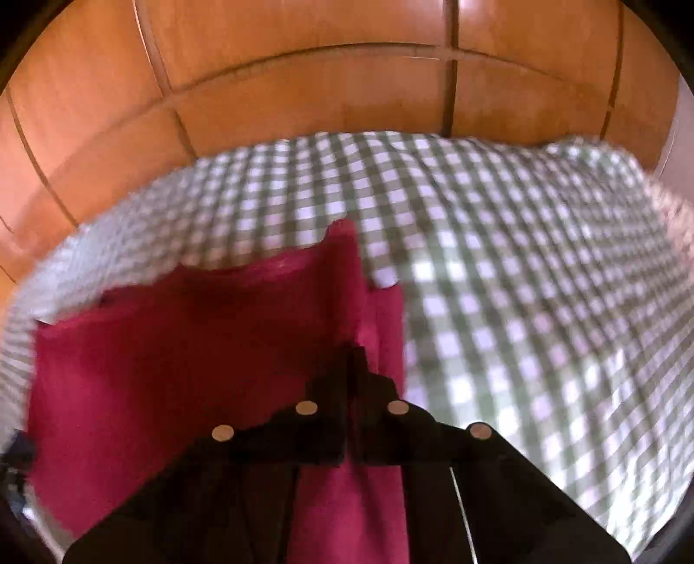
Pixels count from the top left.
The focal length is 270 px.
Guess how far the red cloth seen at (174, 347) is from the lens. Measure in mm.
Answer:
approx. 151mm
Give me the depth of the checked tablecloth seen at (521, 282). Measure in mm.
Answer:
approx. 187mm
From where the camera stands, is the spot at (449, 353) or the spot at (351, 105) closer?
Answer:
the spot at (449, 353)
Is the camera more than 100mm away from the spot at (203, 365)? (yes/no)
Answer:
yes
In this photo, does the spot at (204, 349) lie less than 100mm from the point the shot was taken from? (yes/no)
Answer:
no
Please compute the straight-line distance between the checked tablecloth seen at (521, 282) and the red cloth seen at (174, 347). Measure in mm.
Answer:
approx. 266mm
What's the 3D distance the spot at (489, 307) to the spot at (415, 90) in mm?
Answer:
approx. 303mm
